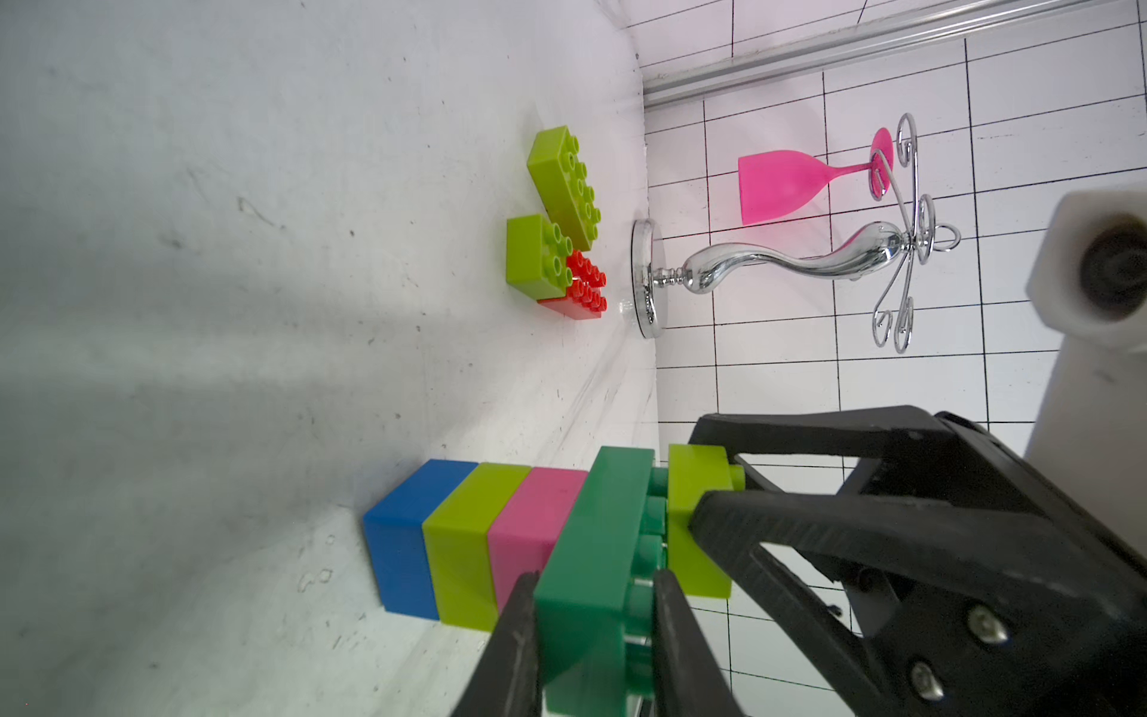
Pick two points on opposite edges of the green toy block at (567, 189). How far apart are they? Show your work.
Actual span: about 2.9 cm
Edge pixels: (541, 198), (586, 184)
Apparent span = sqrt((586 - 541)^2 + (198 - 184)^2) = 47 px
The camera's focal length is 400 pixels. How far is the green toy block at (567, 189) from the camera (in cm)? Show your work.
Depth = focal length * actual span / apparent span = 400 * 2.9 / 47 = 24.7 cm
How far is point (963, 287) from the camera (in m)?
0.529
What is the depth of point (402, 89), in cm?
13.1
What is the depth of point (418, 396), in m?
0.135
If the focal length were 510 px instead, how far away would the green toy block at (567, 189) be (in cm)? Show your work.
Depth = focal length * actual span / apparent span = 510 * 2.9 / 47 = 31.5 cm
